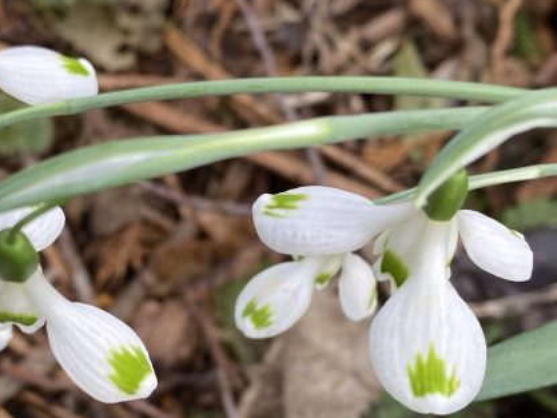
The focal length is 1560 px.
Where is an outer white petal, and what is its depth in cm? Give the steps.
Pixel: (429, 341)
Opposite edges: (428, 247), (434, 413)
Size in the image = √((434 - 428)² + (413 - 247)²) = 166 px
Physical size ≈ 2.4 cm
Depth = focal length × physical size / size in the image = 1560 × 2.4 / 166 = 22.6 cm
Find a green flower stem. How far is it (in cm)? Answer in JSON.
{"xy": [257, 88], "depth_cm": 24.5}
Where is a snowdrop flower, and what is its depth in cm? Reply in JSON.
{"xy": [18, 305], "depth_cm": 24.1}
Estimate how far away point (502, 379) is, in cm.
26.1
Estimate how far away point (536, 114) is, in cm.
21.2
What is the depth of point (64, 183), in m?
0.21
